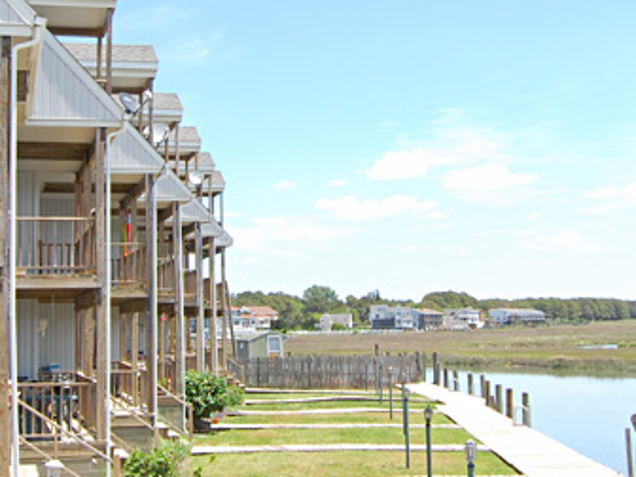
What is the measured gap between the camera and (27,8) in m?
13.7

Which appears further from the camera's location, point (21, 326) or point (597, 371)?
point (597, 371)

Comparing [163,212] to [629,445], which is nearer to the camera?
[629,445]

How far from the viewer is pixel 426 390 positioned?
1750 inches

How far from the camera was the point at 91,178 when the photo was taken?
65.7 ft

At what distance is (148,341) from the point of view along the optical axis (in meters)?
24.8

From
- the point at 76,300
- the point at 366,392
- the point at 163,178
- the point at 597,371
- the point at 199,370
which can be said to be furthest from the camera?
the point at 597,371

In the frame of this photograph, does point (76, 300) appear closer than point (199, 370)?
Yes

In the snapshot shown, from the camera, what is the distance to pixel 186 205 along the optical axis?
107ft

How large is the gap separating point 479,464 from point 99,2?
11.2 metres

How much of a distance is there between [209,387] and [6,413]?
1807 cm

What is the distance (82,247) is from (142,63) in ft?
26.1

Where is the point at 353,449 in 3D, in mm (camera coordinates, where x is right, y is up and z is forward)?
(749, -4468, 25736)

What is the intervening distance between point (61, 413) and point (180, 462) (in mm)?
2720

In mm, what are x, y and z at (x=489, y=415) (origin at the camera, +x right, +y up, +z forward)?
(4905, -5037, 34459)

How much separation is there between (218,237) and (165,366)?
30.3 feet

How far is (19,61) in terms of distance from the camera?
48.0 ft

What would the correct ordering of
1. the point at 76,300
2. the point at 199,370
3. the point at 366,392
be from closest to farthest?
1. the point at 76,300
2. the point at 199,370
3. the point at 366,392

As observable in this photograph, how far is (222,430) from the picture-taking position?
30440 mm

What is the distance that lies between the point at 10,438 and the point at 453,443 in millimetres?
15370

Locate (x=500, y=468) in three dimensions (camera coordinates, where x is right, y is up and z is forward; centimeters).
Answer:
(343, -430, 2270)

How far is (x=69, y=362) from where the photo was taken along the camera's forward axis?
86.4ft

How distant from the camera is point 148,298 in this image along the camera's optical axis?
23867 mm
